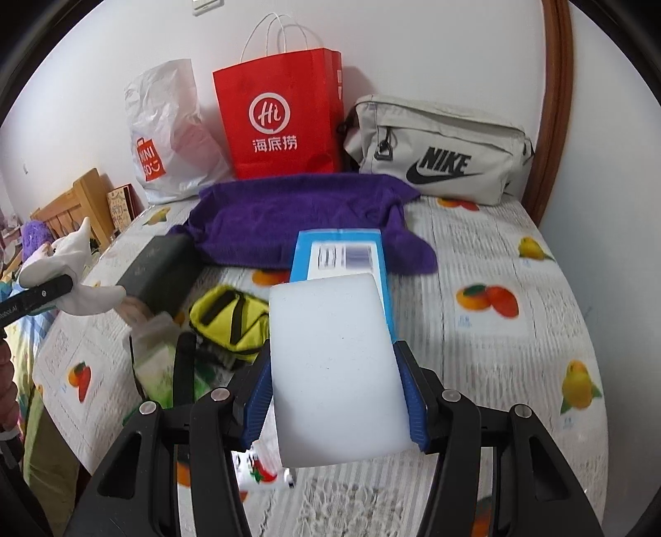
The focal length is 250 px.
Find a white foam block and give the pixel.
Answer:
(334,364)

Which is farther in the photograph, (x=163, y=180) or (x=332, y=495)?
(x=163, y=180)

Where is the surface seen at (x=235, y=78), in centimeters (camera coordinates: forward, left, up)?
(33.6, 18.8, 38.0)

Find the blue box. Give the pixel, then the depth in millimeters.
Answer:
(339, 252), 240 millimeters

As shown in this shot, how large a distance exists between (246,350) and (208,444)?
17.2 centimetres

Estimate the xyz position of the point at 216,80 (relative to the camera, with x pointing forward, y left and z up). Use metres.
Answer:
(0.340, 0.235, 0.393)

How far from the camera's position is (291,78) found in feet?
1.090

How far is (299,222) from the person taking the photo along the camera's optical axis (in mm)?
378

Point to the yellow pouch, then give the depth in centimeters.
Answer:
(227,322), 23.4 centimeters

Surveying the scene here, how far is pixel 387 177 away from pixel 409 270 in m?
0.200

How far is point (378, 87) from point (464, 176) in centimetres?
26.7

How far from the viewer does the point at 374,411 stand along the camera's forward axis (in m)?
0.086

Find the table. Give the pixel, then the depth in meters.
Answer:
[495,247], 0.331 meters

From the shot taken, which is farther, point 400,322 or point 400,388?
point 400,322

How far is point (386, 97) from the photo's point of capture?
0.352 m

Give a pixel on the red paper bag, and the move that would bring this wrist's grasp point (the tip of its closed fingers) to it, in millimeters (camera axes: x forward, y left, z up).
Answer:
[281,115], offset (258, 101, 339)

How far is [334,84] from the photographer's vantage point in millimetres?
366

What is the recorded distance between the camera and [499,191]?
0.397 metres

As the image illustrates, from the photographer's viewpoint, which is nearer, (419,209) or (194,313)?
(194,313)

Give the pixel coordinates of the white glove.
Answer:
(78,264)

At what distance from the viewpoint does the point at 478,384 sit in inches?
7.72

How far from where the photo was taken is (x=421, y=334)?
9.50 inches

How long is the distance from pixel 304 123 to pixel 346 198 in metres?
0.163
